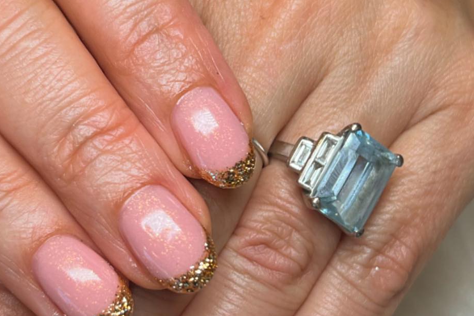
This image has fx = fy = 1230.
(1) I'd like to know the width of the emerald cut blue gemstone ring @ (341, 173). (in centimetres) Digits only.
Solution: 1.9
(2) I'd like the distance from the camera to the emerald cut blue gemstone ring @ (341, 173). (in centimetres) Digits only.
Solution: 19.6
